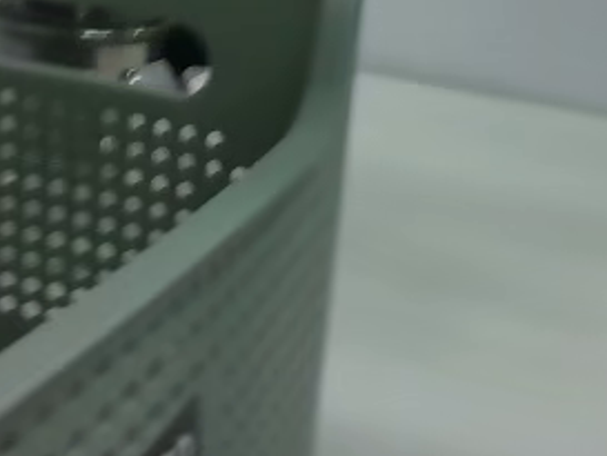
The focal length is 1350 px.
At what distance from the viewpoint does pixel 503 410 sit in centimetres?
52.5

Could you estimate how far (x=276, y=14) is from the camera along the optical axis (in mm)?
417

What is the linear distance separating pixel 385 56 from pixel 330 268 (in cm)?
56.5

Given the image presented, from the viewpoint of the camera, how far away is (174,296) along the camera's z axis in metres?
0.273

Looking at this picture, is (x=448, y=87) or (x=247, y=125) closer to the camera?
(x=247, y=125)

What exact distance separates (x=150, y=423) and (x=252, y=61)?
17.8 cm

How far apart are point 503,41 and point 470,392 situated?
428 mm

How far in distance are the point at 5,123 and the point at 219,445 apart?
0.195 metres

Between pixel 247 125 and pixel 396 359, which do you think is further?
pixel 396 359

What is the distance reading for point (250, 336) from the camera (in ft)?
1.075

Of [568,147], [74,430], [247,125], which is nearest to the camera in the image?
[74,430]

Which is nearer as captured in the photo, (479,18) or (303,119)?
(303,119)

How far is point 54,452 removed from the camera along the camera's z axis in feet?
0.787

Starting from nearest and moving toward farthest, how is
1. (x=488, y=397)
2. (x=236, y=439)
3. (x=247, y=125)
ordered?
(x=236, y=439) < (x=247, y=125) < (x=488, y=397)

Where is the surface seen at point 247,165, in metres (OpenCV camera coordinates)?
(-0.018, -0.020, 0.442)

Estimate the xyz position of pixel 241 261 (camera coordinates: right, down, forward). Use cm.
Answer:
(-1.4, 0.8, 30.9)

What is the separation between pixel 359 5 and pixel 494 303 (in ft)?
0.960

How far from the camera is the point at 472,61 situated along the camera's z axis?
92.5 centimetres

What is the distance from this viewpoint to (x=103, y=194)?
46.7 cm

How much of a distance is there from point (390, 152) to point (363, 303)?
8.18 inches

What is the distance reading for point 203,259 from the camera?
267mm

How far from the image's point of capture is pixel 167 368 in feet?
0.913

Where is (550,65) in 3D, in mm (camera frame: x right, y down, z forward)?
(164, -108, 905)
